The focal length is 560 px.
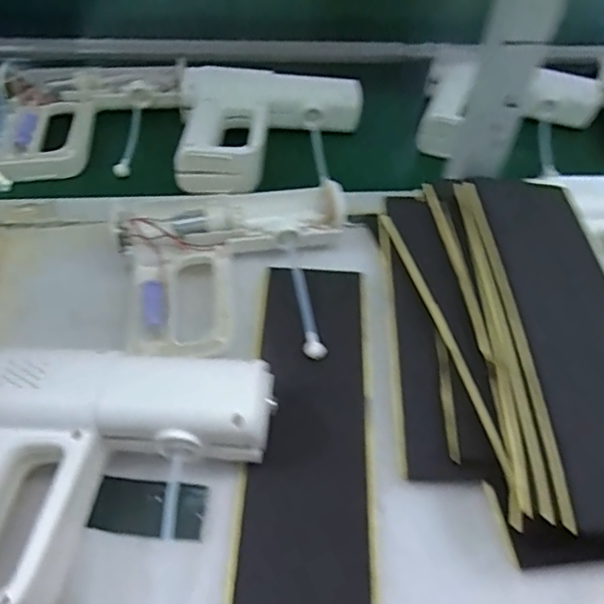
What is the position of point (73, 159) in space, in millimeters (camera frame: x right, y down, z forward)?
(-247, -155, 607)

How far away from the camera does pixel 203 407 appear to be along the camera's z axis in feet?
1.22

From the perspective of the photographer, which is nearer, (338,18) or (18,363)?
(18,363)

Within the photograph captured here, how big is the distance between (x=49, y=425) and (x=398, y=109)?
73.9 cm

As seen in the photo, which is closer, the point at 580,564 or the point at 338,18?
the point at 580,564

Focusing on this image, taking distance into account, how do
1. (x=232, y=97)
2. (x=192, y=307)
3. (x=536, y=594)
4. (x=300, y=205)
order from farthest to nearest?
(x=232, y=97) → (x=300, y=205) → (x=192, y=307) → (x=536, y=594)

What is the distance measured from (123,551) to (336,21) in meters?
1.11

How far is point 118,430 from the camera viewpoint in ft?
1.25

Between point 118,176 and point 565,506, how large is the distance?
542mm

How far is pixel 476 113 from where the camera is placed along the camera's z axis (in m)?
0.56

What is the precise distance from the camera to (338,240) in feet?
1.83

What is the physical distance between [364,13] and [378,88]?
1.375 feet

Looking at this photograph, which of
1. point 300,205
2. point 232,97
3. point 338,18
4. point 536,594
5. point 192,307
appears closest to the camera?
point 536,594

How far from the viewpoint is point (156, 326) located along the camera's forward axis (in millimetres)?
465

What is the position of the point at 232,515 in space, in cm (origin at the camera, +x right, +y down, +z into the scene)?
(-4.9, 15.0, 39.6)

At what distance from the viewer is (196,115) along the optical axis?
636 mm

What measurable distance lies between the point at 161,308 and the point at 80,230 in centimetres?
15.8

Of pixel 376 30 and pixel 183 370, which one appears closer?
pixel 183 370

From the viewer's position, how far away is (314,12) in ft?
3.58

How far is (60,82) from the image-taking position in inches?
26.76

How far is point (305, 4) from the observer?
1.05m

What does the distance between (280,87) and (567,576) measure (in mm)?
564

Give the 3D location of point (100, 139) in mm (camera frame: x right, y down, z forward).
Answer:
(-225, -181, 625)
